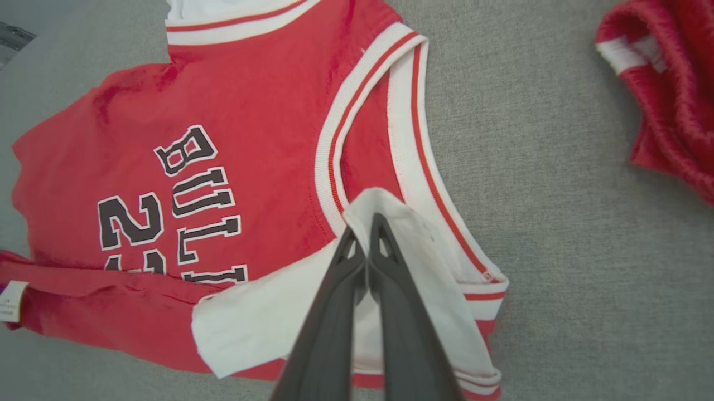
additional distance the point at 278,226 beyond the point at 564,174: 4 centimeters
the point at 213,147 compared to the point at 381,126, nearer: The point at 381,126
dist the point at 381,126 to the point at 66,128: 30 centimeters
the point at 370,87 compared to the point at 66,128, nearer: The point at 370,87
